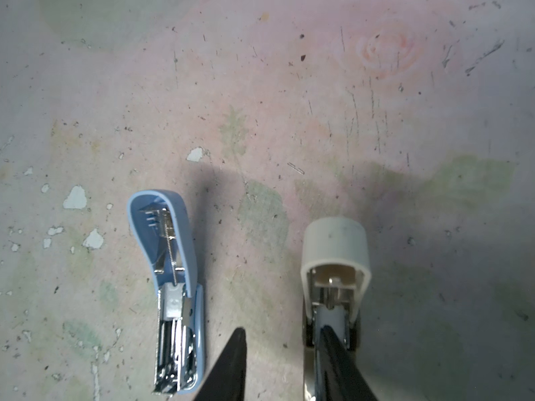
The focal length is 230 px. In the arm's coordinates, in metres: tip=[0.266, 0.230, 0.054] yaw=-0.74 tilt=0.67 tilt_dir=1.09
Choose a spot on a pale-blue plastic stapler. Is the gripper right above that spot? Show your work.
Pale-blue plastic stapler: pixel (176, 278)
Where the gripper would land: (291, 313)
Gap right in the picture ≈ -0.066 m
Gap up in the picture ≈ 0.019 m
Picture right, in the arm's axes = (cos(yaw), sin(yaw)) = (cos(-0.74), sin(-0.74)) = (0.738, -0.674)
Picture up, in the arm's axes = (-sin(yaw), cos(yaw)) = (0.674, 0.738)
Move = gap right × picture right + gap up × picture up = -0.066 × (0.738, -0.674) + 0.019 × (0.674, 0.738) = (-0.036, 0.059) m
New position = tip + move = (0.266, 0.230) + (-0.036, 0.059) = (0.230, 0.289) m
Length of the move = √((-0.036)² + 0.059²) = 0.069 m
Lined up (within 0.02 m)? 0.069 ≥ 0.02, so no
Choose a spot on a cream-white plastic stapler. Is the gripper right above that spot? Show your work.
Cream-white plastic stapler: pixel (336, 257)
Where the gripper would land: (291, 313)
Gap right in the picture ≈ 0.023 m
Gap up in the picture ≈ 0.032 m
Picture right, in the arm's axes = (cos(yaw), sin(yaw)) = (cos(-0.74), sin(-0.74)) = (0.738, -0.674)
Picture up, in the arm's axes = (-sin(yaw), cos(yaw)) = (0.674, 0.738)
Move = gap right × picture right + gap up × picture up = 0.023 × (0.738, -0.674) + 0.032 × (0.674, 0.738) = (0.039, 0.008) m
New position = tip + move = (0.266, 0.230) + (0.039, 0.008) = (0.305, 0.238) m
Length of the move = √(0.039² + 0.008²) = 0.040 m
Lined up (within 0.02 m)? 0.040 ≥ 0.02, so no
